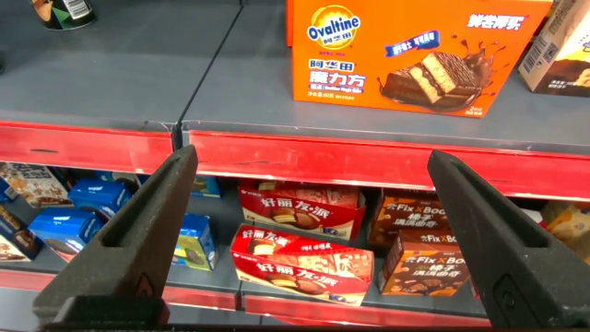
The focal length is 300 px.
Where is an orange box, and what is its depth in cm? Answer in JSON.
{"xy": [416, 51], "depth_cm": 22.7}
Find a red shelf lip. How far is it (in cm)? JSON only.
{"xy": [370, 158], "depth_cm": 25.2}
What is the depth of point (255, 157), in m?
0.263
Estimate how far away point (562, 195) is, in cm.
25.2
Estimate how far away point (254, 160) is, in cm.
26.5
